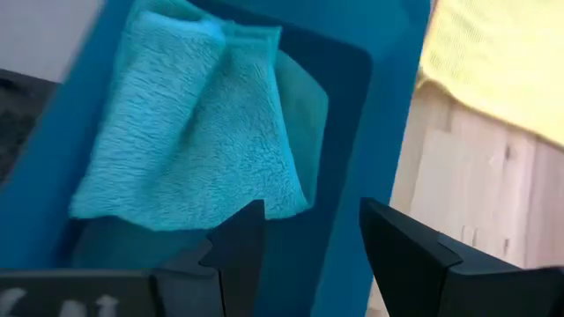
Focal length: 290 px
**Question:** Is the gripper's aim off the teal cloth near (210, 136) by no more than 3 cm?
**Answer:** no

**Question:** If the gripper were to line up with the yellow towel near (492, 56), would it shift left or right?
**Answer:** right

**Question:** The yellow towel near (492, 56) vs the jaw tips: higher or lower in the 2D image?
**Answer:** higher

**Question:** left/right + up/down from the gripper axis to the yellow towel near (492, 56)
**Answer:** 0.175 m to the right, 0.057 m up

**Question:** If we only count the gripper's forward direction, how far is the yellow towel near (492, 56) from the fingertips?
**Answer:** about 0.174 m

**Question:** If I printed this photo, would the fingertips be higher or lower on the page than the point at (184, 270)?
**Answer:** higher

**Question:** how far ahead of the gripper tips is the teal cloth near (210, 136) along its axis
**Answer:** about 0.084 m

